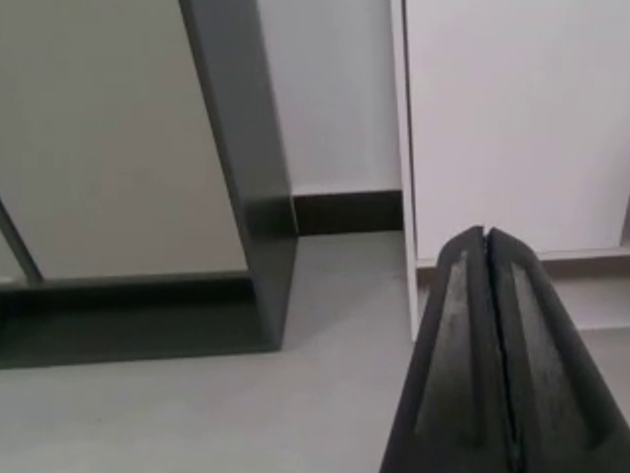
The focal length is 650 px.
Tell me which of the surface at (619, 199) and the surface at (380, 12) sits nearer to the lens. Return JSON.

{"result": "surface at (619, 199)"}

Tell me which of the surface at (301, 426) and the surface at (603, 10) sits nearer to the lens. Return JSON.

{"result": "surface at (603, 10)"}

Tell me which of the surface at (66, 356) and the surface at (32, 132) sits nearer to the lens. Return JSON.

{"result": "surface at (32, 132)"}

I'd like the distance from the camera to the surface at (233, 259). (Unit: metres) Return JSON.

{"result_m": 0.754}

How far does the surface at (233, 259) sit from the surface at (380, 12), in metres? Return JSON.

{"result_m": 0.363}

